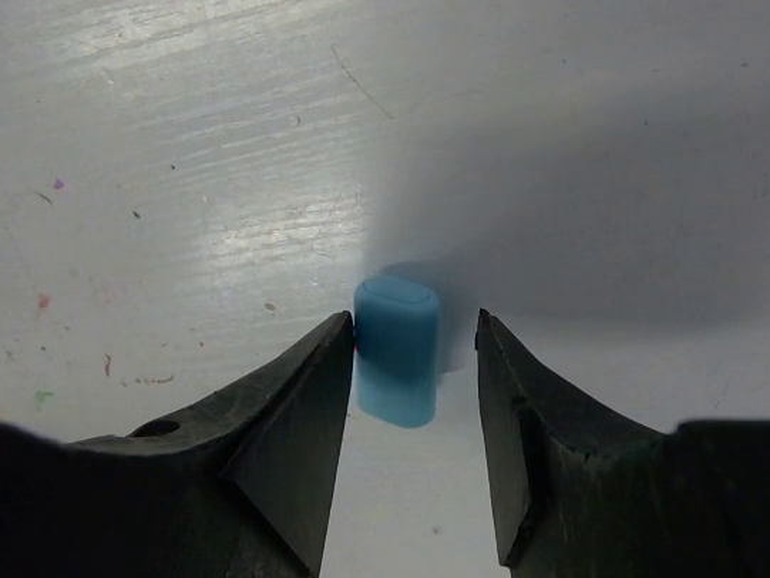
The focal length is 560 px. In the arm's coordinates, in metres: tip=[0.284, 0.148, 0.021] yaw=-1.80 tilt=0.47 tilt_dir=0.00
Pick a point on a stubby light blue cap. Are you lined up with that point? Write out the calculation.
Stubby light blue cap: pixel (396, 348)
Going straight down, the gripper lands at: (412, 328)
Gap right in the image ≈ -0.004 m
Gap up in the image ≈ -0.005 m
Image right, in the arm's axes = (cos(yaw), sin(yaw)) = (cos(-1.80), sin(-1.80)) = (-0.227, -0.974)
Image up, in the arm's axes = (-sin(yaw), cos(yaw)) = (0.974, -0.227)
Move = gap right × image right + gap up × image up = -0.004 × (-0.227, -0.974) + (-0.005) × (0.974, -0.227) = (-0.004, 0.005) m
Target = tip + move = (0.284, 0.148) + (-0.004, 0.005) = (0.280, 0.153) m
Distance to move = √((-0.004)² + 0.005²) = 0.006 m
Lined up (within 0.02 m)? 0.006 < 0.02, so yes
